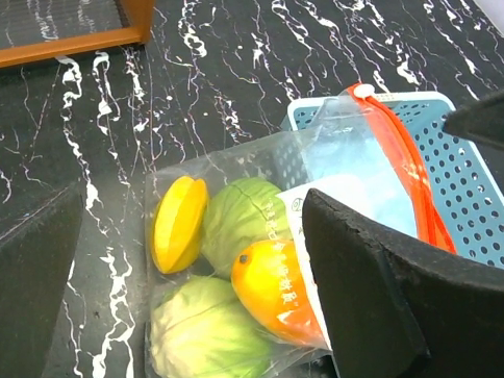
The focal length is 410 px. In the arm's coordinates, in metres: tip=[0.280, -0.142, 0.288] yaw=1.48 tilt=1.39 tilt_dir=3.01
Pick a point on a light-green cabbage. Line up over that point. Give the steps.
Light-green cabbage: pixel (209, 347)
Where the gripper would land: (135, 305)
Error right in the image ≈ 0.051 m
Error up in the image ≈ -0.039 m
Image right, in the arm's axes = (cos(yaw), sin(yaw)) = (cos(1.48), sin(1.48)) = (0.091, 0.996)
Image up, in the arm's axes = (-sin(yaw), cos(yaw)) = (-0.996, 0.091)
Move = error right × image right + error up × image up = 0.051 × (0.091, 0.996) + (-0.039) × (-0.996, 0.091) = (0.043, 0.047) m
Goal = tip + move = (0.280, -0.142) + (0.043, 0.047) = (0.323, -0.095) m
Distance to move = √(0.043² + 0.047²) = 0.064 m
Lined up to begin with (within 0.02 m)? 0.064 ≥ 0.02, so no
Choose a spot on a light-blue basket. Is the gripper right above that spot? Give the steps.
Light-blue basket: pixel (485, 230)
Where the gripper would land: (135, 305)
Error right in the image ≈ 0.358 m
Error up in the image ≈ 0.077 m
Image right, in the arm's axes = (cos(yaw), sin(yaw)) = (cos(1.48), sin(1.48)) = (0.091, 0.996)
Image up, in the arm's axes = (-sin(yaw), cos(yaw)) = (-0.996, 0.091)
Move = error right × image right + error up × image up = 0.358 × (0.091, 0.996) + 0.077 × (-0.996, 0.091) = (-0.044, 0.364) m
Goal = tip + move = (0.280, -0.142) + (-0.044, 0.364) = (0.236, 0.222) m
Distance to move = √((-0.044)² + 0.364²) = 0.367 m
Lined up (within 0.02 m)? 0.367 ≥ 0.02, so no
